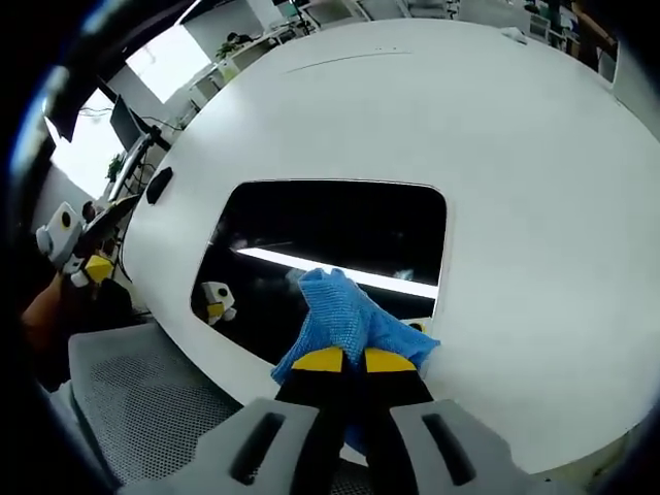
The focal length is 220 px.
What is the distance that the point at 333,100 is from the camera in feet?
0.84

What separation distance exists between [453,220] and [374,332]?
96mm

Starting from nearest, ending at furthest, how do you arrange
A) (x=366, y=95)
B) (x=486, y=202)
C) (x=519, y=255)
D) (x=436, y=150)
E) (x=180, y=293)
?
(x=519, y=255), (x=486, y=202), (x=436, y=150), (x=180, y=293), (x=366, y=95)

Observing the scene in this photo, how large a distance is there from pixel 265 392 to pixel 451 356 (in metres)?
0.14

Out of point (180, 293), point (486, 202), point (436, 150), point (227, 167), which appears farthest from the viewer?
point (227, 167)

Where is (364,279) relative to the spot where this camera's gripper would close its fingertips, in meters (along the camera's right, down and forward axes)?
(0.004, -0.036, 0.014)

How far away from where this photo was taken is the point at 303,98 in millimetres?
290

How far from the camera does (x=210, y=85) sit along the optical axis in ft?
8.77

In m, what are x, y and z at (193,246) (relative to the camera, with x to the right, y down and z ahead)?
(-0.188, -0.004, 0.232)

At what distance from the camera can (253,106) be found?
1.161 ft

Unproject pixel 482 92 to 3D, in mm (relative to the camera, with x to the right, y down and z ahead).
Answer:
(189, -212, 186)

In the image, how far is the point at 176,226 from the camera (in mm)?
272

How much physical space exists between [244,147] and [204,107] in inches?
26.02

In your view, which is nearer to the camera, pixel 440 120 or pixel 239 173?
pixel 440 120

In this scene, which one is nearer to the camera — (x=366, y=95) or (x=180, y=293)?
(x=180, y=293)

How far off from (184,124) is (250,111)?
4441mm

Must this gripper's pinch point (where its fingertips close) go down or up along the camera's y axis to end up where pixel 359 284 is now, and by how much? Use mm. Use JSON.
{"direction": "up", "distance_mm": 33}

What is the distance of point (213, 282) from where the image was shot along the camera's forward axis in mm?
190

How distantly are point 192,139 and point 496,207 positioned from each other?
674 mm

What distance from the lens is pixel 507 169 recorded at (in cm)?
13.9

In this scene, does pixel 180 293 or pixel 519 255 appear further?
pixel 180 293

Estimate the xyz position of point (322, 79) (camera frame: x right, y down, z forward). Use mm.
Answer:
(-34, -311, 306)

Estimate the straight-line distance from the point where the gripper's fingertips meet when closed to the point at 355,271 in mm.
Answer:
45

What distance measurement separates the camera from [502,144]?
0.490 ft

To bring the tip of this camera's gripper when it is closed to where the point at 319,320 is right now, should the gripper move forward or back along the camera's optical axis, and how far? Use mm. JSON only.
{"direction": "back", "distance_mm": 20}

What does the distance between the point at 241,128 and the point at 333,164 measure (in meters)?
0.25

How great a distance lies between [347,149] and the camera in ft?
0.67
